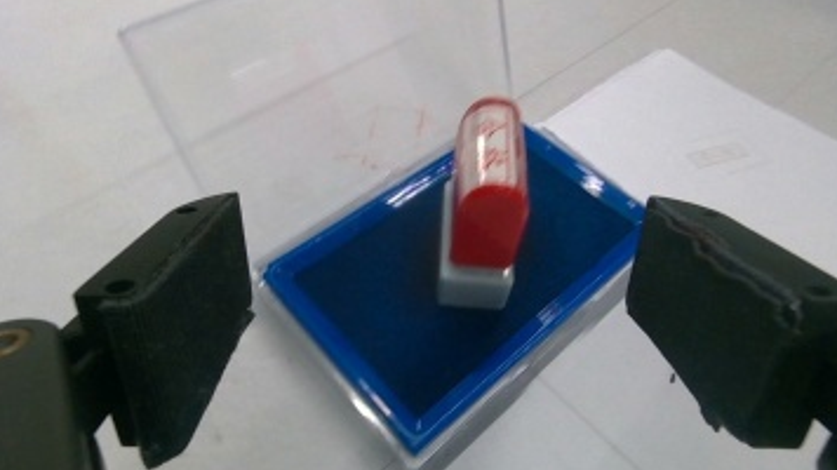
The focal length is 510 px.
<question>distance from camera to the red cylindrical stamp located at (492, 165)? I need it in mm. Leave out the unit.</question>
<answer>139</answer>
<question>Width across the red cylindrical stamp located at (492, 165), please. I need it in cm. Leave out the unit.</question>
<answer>1.9</answer>
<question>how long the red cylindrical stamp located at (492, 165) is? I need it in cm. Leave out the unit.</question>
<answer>5.1</answer>
